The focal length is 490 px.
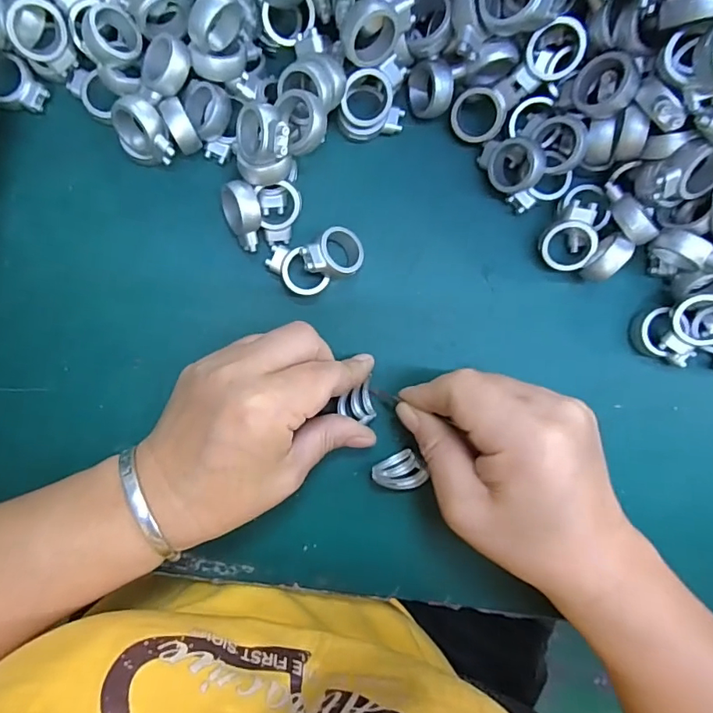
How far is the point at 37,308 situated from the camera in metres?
0.243

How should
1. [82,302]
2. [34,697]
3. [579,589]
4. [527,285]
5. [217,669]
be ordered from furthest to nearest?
[527,285] > [82,302] > [579,589] > [217,669] > [34,697]

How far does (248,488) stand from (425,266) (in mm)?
146

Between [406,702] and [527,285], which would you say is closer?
[406,702]

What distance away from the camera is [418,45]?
0.778 ft

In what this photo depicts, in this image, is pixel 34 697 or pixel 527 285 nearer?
pixel 34 697

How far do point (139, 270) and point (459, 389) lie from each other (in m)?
0.174

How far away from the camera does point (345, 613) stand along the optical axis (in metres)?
0.287

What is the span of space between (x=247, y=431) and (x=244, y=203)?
0.113m

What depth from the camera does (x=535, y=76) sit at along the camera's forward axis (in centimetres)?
24.7

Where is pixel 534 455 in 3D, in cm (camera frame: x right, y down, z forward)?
(6.7, 3.8, 19.8)

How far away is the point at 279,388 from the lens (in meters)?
0.202

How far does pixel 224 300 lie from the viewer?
25.2 centimetres

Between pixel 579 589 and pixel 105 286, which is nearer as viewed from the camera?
pixel 579 589

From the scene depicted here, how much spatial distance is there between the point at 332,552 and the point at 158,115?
9.44 inches

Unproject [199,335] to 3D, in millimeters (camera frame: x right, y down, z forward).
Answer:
(-84, -11, 252)

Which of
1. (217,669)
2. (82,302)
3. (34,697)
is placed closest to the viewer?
(34,697)

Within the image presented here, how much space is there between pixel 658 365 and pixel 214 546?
0.259 meters

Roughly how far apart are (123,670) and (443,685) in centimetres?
13.2

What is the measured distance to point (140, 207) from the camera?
249mm

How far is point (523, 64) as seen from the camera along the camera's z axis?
245 millimetres

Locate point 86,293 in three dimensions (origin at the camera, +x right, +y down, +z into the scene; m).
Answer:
(-0.144, -0.034, 0.247)

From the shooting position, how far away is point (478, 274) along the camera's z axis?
271 mm
